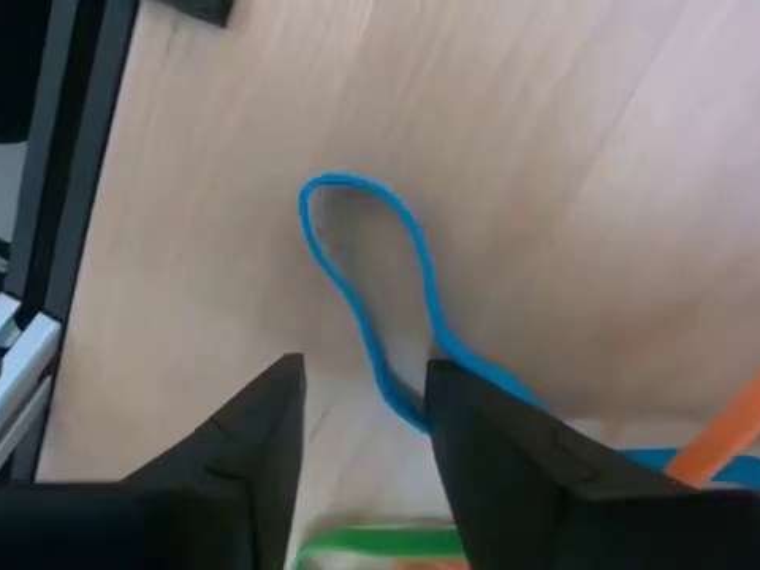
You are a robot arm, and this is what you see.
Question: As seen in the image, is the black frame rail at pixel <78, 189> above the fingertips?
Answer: Yes.

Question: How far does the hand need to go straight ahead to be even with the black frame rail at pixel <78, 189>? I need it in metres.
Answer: 0.016 meters.

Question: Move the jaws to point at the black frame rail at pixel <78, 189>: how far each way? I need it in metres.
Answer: 0.065 meters to the left; 0.037 meters up.

